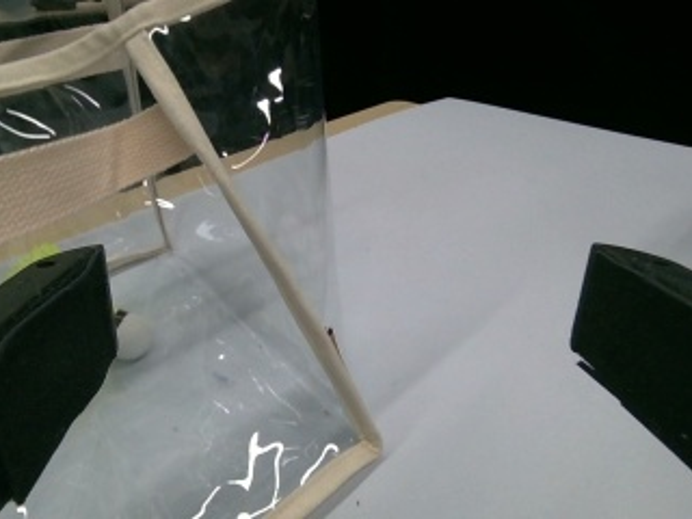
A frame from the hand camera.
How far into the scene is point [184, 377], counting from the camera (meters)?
0.261 m.
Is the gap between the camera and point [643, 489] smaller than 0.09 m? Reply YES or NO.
NO.
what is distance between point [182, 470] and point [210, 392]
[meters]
0.046 m.
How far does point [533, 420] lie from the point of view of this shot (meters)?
0.241 m.
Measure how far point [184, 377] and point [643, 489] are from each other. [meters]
0.228 m.
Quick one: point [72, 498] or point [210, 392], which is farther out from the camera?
Point [210, 392].
